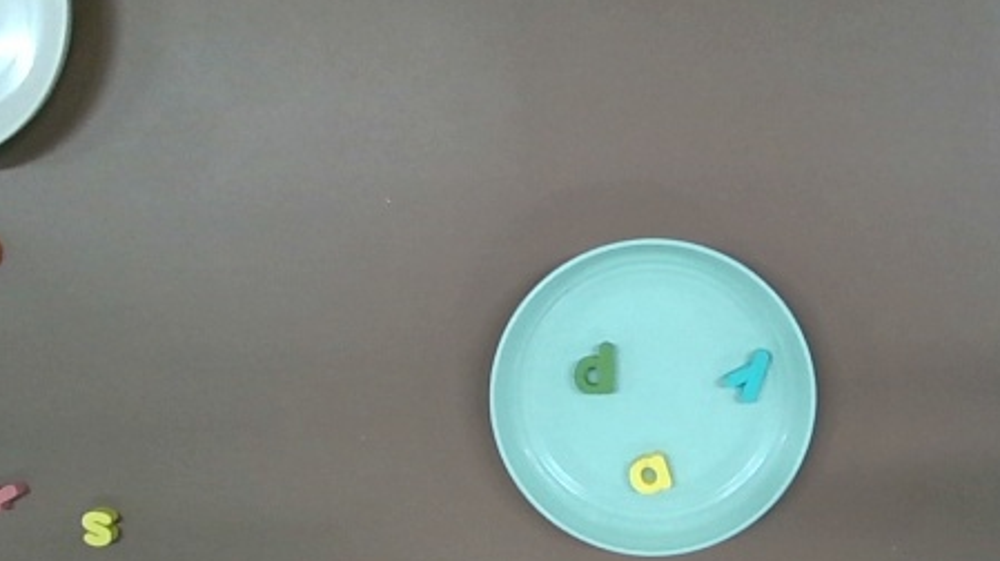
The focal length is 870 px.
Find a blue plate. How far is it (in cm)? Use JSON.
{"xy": [651, 377], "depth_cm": 54.5}
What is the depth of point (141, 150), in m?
0.534
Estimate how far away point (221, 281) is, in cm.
54.7
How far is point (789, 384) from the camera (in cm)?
53.4
